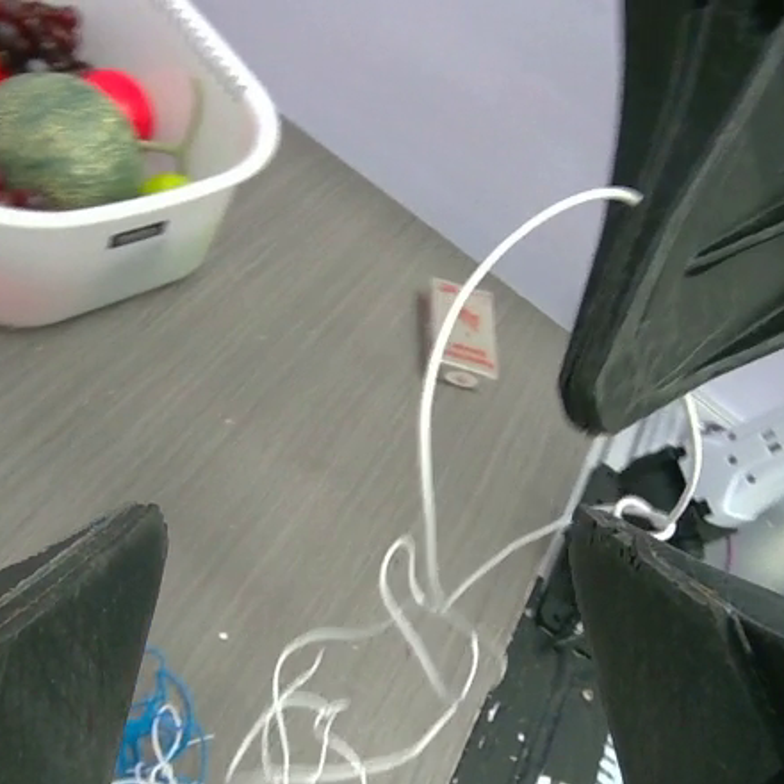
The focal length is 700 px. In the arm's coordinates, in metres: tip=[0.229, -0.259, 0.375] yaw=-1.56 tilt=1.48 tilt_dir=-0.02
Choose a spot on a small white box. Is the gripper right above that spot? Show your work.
Small white box: pixel (16, 268)
Where the gripper would land: (158, 769)
Gap right in the image ≈ -0.151 m
Gap up in the image ≈ 0.281 m
Image right, in the arm's axes = (cos(yaw), sin(yaw)) = (cos(-1.56), sin(-1.56)) = (0.011, -1.000)
Image up, in the arm's axes = (-sin(yaw), cos(yaw)) = (1.000, 0.011)
Move = gap right · image right + gap up · image up = -0.151 · (0.011, -1.000) + 0.281 · (1.000, 0.011) = (0.279, 0.154) m
Goal = tip + move = (0.229, -0.259) + (0.279, 0.154) = (0.508, -0.105) m
Distance to move = √(0.279² + 0.154²) = 0.319 m
Lined up (within 0.02 m)? 0.319 ≥ 0.02, so no
